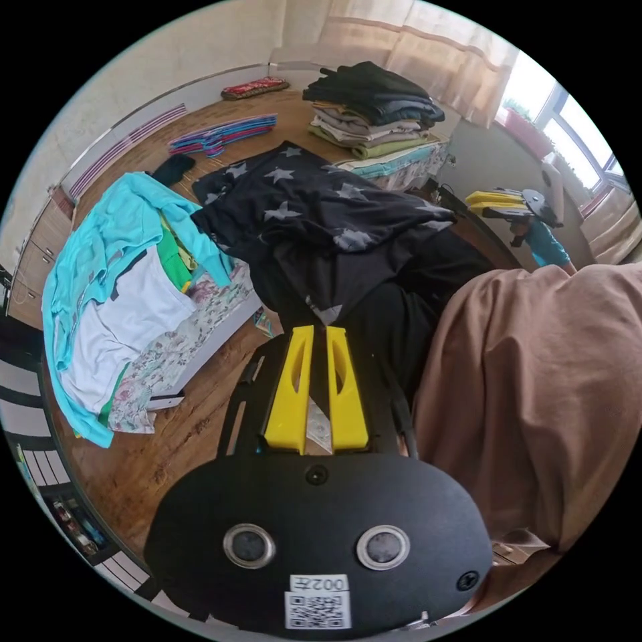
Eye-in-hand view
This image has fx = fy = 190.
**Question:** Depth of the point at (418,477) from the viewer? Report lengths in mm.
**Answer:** 43 millimeters

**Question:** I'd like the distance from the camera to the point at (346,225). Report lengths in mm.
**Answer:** 271 millimeters

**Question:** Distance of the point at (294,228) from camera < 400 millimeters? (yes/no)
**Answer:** Yes

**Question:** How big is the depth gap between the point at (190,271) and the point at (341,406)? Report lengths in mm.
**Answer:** 230 millimeters

